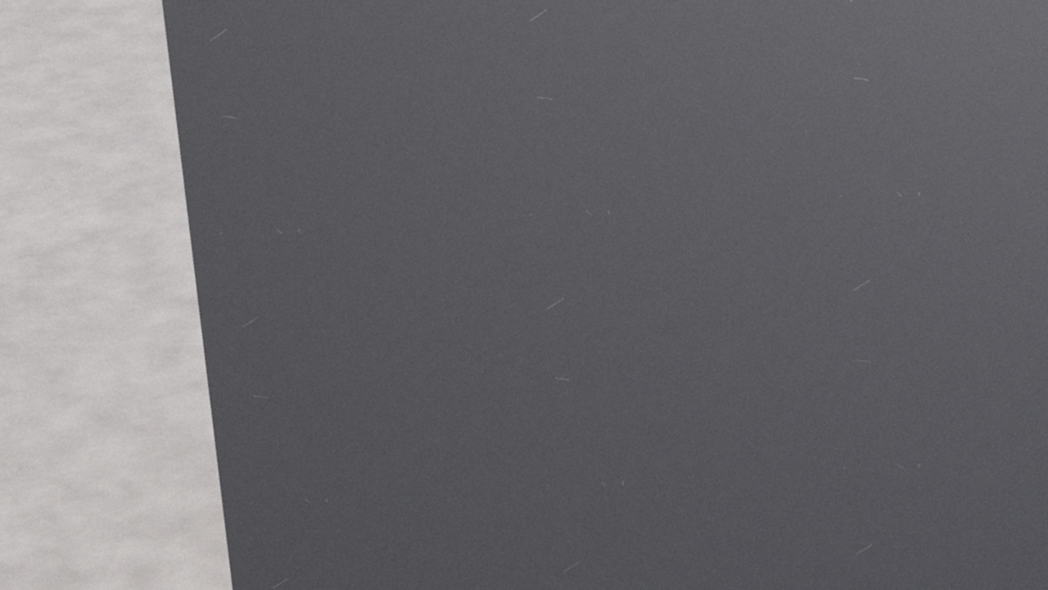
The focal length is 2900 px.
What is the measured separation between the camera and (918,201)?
0.732 meters

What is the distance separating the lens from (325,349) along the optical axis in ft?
2.453

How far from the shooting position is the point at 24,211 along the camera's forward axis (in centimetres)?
369.1

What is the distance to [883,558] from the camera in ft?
2.549

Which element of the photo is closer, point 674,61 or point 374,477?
point 674,61

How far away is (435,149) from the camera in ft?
2.375

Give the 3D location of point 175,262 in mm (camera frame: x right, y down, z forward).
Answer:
(-423, -39, 3524)

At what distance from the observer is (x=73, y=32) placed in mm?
4280

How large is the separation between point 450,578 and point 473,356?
0.067m

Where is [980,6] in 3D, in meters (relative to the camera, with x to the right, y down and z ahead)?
(0.112, -0.071, 0.710)

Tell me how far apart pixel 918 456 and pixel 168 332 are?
263.8 cm

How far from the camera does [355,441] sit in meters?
0.759

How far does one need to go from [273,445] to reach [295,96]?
98mm

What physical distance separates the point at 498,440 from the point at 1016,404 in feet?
0.445

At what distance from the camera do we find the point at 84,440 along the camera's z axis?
312.3 centimetres

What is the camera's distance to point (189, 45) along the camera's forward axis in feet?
2.333

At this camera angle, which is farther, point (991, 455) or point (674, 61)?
point (991, 455)

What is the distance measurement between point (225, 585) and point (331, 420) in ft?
6.911

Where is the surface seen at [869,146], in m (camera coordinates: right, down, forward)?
(0.086, -0.037, 0.725)

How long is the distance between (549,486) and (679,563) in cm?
4.2
